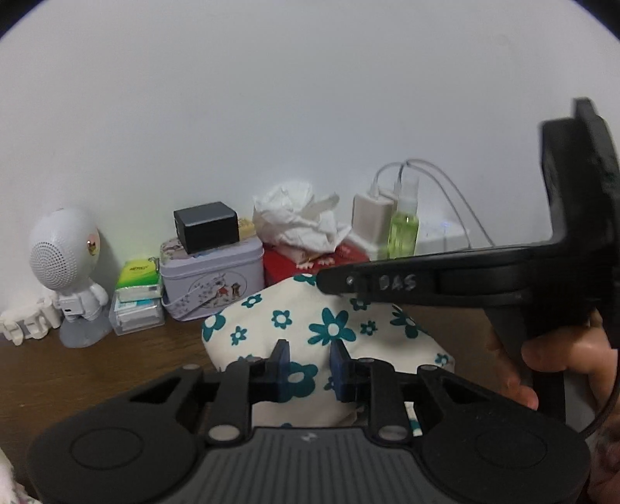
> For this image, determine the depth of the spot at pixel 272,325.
Around 0.174 meters
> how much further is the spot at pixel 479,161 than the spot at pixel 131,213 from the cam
Around 0.167 meters
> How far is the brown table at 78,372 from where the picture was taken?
Around 0.190 meters
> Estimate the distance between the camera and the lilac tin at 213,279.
Around 0.259 meters
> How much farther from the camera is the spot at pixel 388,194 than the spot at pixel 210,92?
Around 0.102 meters
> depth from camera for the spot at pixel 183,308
Around 0.254 meters
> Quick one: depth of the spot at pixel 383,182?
Around 0.356 meters
